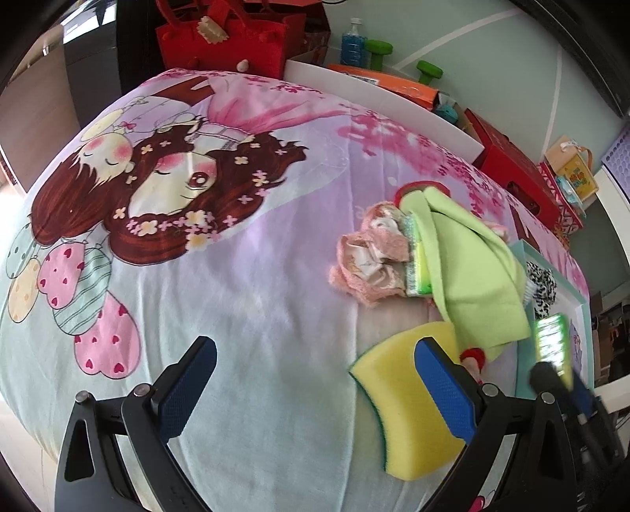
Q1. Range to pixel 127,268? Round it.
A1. 14 centimeters

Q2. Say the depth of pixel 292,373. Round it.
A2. 14 centimeters

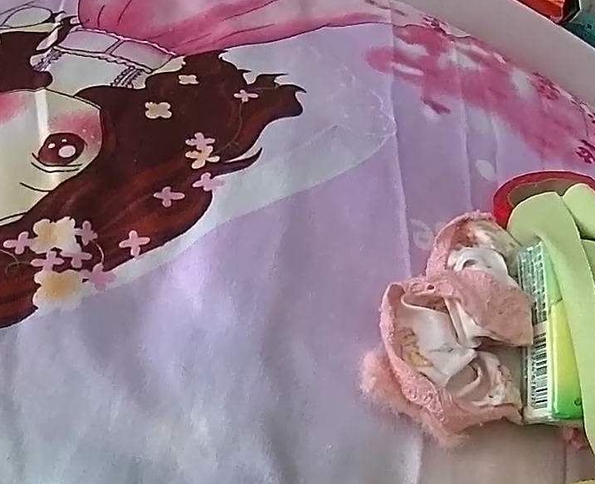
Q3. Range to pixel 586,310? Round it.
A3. 14 centimeters

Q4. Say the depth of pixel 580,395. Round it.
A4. 14 centimeters

